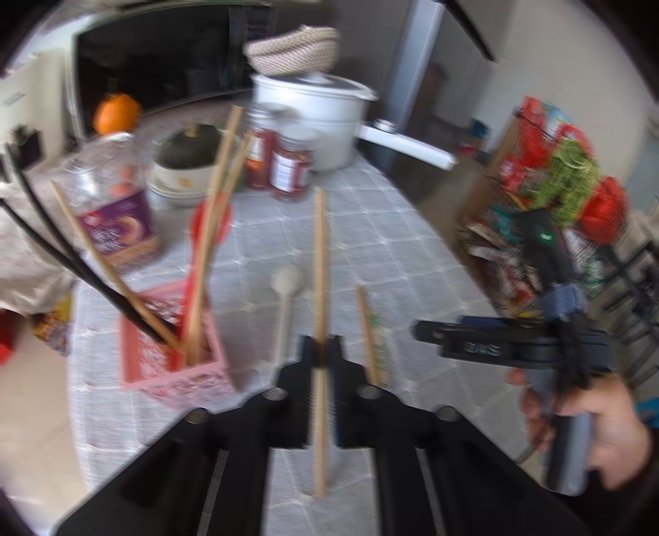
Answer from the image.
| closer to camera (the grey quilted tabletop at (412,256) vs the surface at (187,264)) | the surface at (187,264) |
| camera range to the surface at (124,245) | 24cm |
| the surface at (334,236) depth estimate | 38cm |
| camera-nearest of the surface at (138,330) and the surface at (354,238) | the surface at (138,330) |
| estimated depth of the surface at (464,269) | 39cm |
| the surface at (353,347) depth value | 27cm |
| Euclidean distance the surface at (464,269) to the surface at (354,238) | 20cm |
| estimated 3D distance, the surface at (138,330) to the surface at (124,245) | 14cm |
